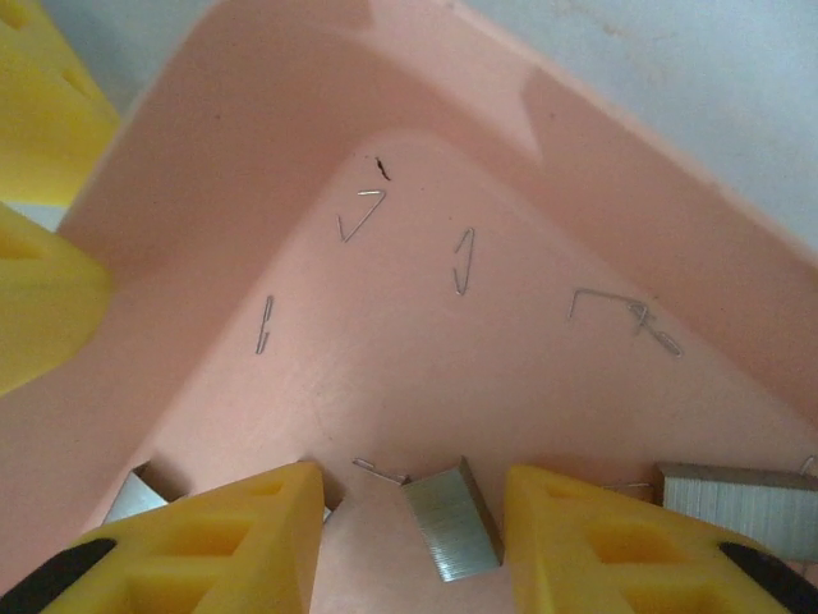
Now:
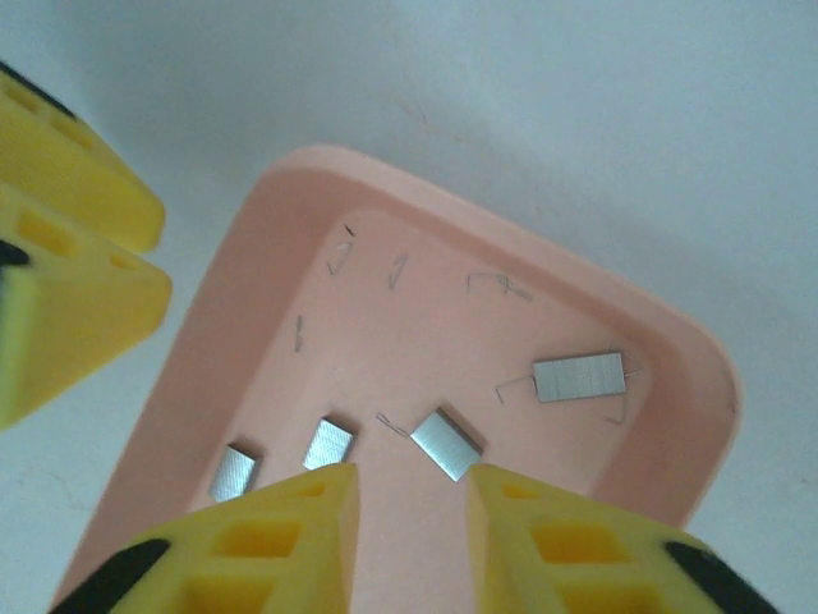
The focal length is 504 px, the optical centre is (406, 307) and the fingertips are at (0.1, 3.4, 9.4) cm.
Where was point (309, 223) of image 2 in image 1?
[314, 135]
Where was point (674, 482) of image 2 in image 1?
out of view
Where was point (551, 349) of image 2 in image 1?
[699, 449]
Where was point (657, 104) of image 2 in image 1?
out of view
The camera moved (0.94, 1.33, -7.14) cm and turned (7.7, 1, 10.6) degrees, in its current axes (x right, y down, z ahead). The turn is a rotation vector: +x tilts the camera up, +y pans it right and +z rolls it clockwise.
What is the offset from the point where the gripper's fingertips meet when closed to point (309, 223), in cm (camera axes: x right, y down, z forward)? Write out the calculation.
Same point in image 1: (314, 135)
Lens distortion: small
Corrected for the turn = (314, 135) rotated by (-7.7, -1, -10.6) degrees = (285, 227)
Shift in x = 285 − 309 = -24 px
Pixels from centre = 285 − 406 = -121 px
Depth = (focal length × move right − pixels from centre × move ahead) ÷ shift = (504 × 0.94 − (-121) × (-7.14)) ÷ (-24) = (473.76 − 863.94) ÷ (-24) = -390.18 ÷ (-24) = 16.3 cm
Right of the camera = (x − centre x) × depth ÷ focal length = (309 − 406) × 16.3 ÷ 504 = -3.1 cm
Down from the camera = (y − centre y) × depth ÷ focal length = (223 − 307) × 16.3 ÷ 504 = -2.7 cm
Offset = (right, down, depth) − fingertips = (-3.1, -2.7, 16.3) − (0.1, 3.4, 9.4) = (-3.2, -6.1, 6.9) cm
Between the fingers? no
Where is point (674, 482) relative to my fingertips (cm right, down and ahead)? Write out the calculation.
Same point in image 1: out of view, so can't triangulate
Depth ≈ 11.9 cm
Right of the camera = (x − centre x) × depth ÷ focal length = (674 − 406) × 11.9 ÷ 504 = 6.3 cm
Down from the camera = (y − centre y) × depth ÷ focal length = (482 − 307) × 11.9 ÷ 504 = 4.1 cm
Offset = (right, down, depth) − fingertips = (6.3, 4.1, 11.9) − (0.1, 3.4, 9.4) = (6.2, 0.7, 2.5) cm
Between the fingers? no
